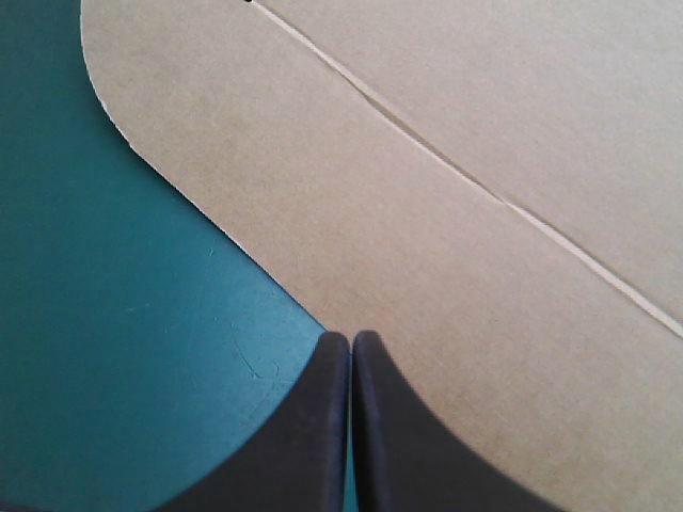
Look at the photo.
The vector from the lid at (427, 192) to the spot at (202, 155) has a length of 4.8 inches.
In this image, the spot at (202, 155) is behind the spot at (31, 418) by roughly 1.6 inches.
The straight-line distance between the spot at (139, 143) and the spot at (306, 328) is 5.4 inches.
